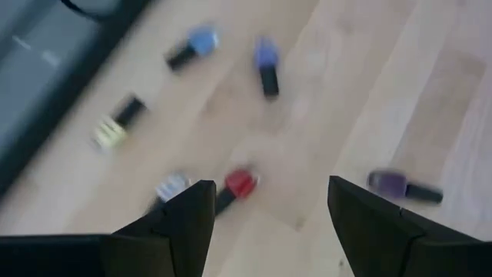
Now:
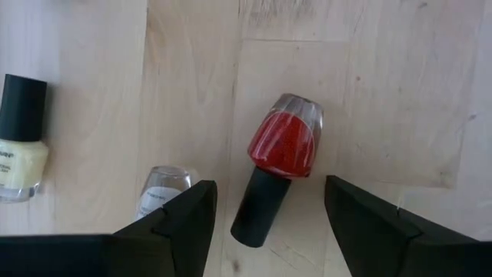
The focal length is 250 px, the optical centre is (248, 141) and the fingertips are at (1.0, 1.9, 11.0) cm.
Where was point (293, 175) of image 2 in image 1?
[238, 196]
